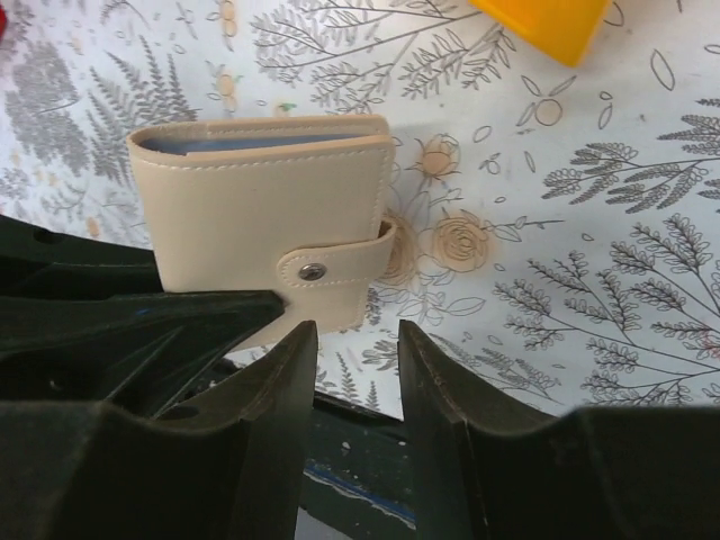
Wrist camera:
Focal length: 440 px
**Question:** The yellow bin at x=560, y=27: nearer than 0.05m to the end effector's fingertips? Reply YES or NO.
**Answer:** NO

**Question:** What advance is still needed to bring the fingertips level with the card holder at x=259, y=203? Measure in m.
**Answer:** 0.023

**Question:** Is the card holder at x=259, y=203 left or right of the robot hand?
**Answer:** left

